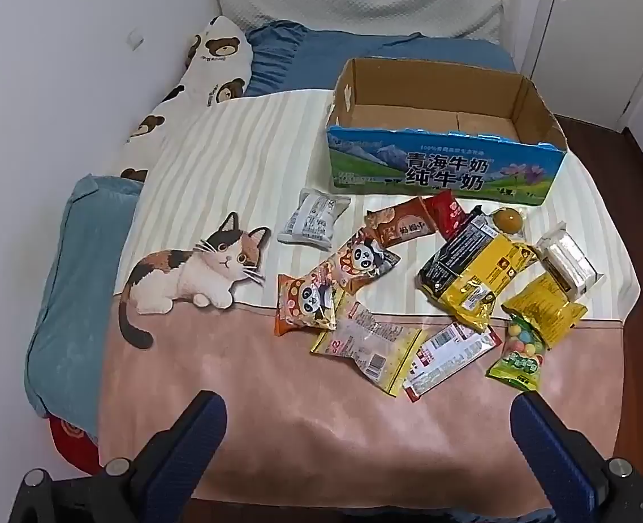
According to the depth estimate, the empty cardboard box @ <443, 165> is 40.6cm from the camera.
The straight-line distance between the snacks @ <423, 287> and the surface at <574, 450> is 33.8cm.
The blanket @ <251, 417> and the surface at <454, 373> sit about 24.2cm from each other.
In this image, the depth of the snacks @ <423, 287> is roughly 39.8cm.
